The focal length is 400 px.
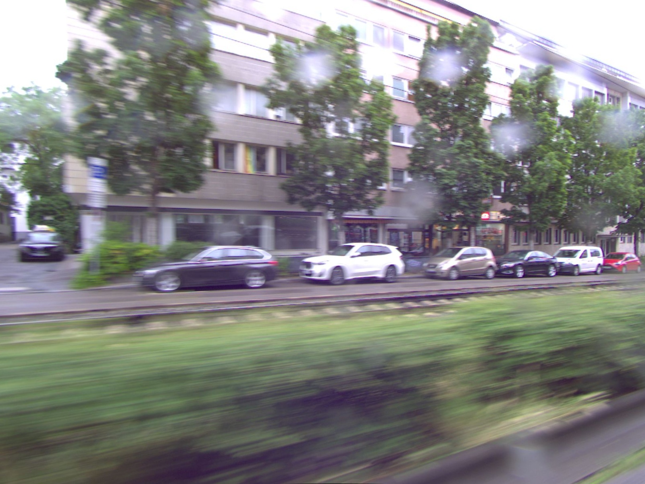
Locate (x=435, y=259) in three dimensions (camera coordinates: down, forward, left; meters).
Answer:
(0.83, 18.81, -5.40)

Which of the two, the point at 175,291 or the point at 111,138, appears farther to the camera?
the point at 111,138

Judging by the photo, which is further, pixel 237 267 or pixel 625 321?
pixel 237 267

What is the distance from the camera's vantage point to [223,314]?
8.42m

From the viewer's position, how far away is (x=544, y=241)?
113ft

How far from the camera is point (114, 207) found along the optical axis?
18156 mm

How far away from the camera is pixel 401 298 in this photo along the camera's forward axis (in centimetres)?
1089

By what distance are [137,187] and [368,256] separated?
9.03 m

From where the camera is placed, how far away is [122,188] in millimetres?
14434

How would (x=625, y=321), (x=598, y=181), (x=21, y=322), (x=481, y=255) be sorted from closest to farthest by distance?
1. (x=625, y=321)
2. (x=21, y=322)
3. (x=481, y=255)
4. (x=598, y=181)

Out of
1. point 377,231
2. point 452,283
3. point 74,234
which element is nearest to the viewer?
point 452,283

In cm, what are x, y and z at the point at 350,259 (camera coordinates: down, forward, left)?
(68, 1574, -113)

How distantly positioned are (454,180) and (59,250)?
22021 mm

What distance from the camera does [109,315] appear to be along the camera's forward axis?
7989mm

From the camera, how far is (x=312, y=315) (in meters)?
7.99

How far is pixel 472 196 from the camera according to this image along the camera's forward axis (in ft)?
78.2

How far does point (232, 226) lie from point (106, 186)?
1163 centimetres

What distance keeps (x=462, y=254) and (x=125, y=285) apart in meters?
14.4

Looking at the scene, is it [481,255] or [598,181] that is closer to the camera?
[481,255]

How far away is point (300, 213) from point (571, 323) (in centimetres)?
1992

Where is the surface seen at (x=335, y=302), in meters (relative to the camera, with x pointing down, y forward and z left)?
(1.48, 10.06, -0.33)

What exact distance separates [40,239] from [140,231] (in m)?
5.19

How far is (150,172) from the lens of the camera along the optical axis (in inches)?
584
